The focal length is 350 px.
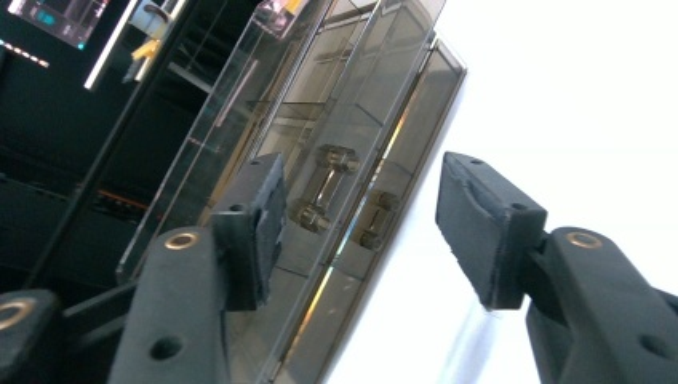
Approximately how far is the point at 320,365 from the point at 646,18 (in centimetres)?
24.5

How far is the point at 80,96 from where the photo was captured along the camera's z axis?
1.303 metres

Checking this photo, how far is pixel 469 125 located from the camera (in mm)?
209

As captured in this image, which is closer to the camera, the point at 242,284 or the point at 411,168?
the point at 242,284

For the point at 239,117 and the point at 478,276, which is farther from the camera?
the point at 239,117

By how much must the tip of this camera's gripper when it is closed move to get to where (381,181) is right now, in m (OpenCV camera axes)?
(0.015, -0.008, 0.093)

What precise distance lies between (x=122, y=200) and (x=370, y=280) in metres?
1.710

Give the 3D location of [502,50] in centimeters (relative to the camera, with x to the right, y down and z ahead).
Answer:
(10.1, -8.8, 21.3)

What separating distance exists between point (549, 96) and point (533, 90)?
0.010 metres

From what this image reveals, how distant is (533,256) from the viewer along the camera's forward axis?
0.073m

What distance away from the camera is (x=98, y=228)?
1252 mm

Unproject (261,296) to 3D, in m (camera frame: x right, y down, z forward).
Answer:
(-0.019, 0.025, 0.083)

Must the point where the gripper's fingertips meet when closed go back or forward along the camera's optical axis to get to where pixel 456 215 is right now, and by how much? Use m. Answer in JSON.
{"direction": "back", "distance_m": 0.018}

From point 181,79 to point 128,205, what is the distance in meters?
0.633

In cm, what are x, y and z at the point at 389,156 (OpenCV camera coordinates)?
(2.9, -2.1, 20.5)

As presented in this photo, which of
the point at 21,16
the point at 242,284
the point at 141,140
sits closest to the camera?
the point at 242,284

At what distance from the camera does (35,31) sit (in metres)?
1.196

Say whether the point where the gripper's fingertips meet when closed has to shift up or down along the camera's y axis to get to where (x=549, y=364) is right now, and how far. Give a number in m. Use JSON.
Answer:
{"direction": "down", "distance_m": 0.032}

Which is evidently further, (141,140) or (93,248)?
(141,140)

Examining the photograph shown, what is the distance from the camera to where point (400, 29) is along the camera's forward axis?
19.0 cm

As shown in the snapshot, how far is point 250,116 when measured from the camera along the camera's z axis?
0.907 ft

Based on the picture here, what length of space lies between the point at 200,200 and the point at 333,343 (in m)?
0.145

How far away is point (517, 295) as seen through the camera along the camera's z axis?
0.260 ft

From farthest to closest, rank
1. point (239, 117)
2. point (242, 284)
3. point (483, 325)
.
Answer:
point (239, 117)
point (483, 325)
point (242, 284)

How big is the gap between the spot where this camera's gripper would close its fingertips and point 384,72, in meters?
0.104

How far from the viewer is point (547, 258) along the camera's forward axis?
0.233 feet

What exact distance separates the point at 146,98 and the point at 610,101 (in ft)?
3.749
